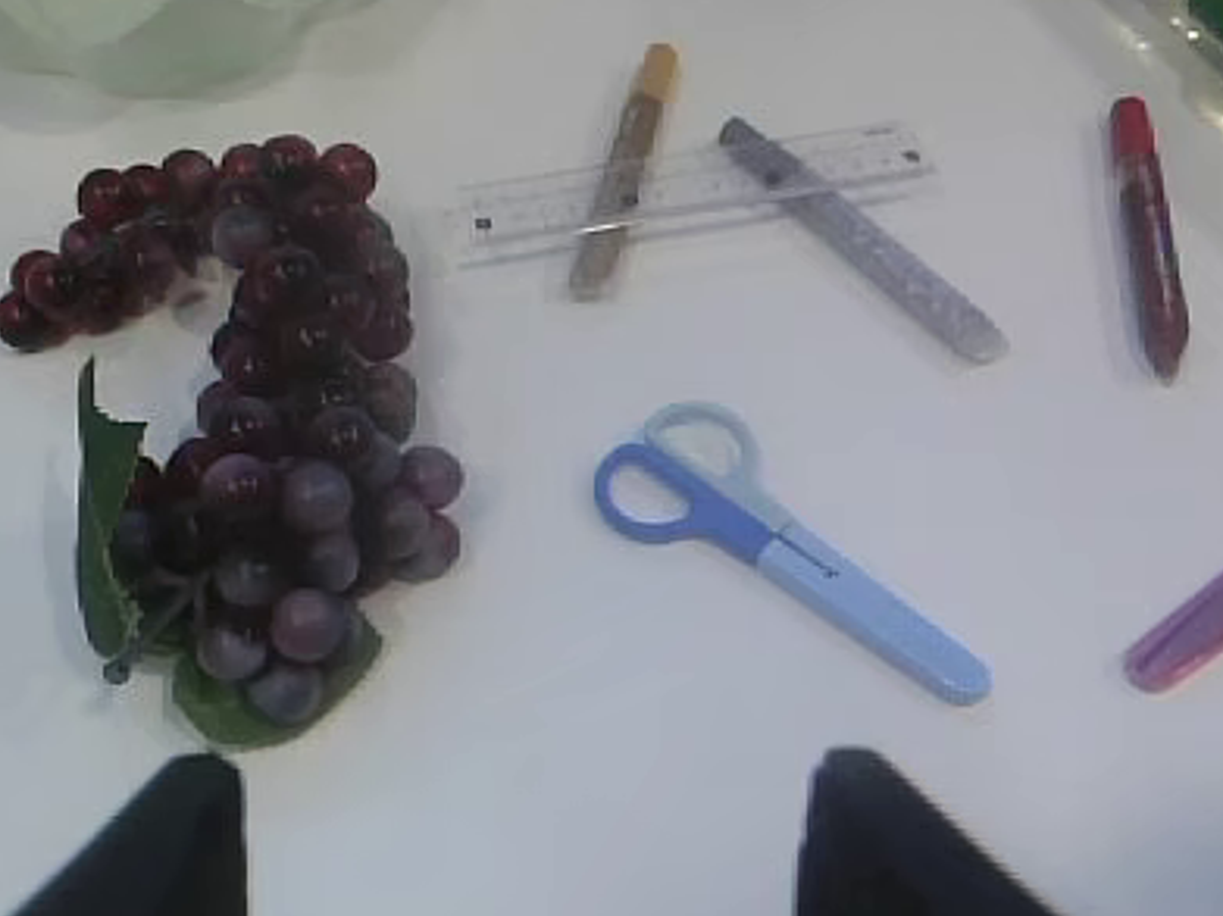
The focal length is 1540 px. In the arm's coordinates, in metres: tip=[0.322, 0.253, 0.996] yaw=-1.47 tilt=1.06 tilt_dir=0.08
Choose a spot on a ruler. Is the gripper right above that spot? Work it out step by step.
Ruler: at (511, 220)
Spot straight below the gripper: below the image
Offset right in the image ≈ 0.009 m
Offset up in the image ≈ 0.343 m
Image right, in the arm's axes = (cos(yaw), sin(yaw)) = (cos(-1.47), sin(-1.47)) = (0.101, -0.995)
Image up, in the arm's axes = (-sin(yaw), cos(yaw)) = (0.995, 0.101)
Move = offset right × image right + offset up × image up = 0.009 × (0.101, -0.995) + 0.343 × (0.995, 0.101) = (0.342, 0.026) m
Goal = tip + move = (0.322, 0.253) + (0.342, 0.026) = (0.664, 0.279) m
Length of the move = √(0.342² + 0.026²) = 0.343 m
Lined up (within 0.02 m)? 0.343 ≥ 0.02, so no
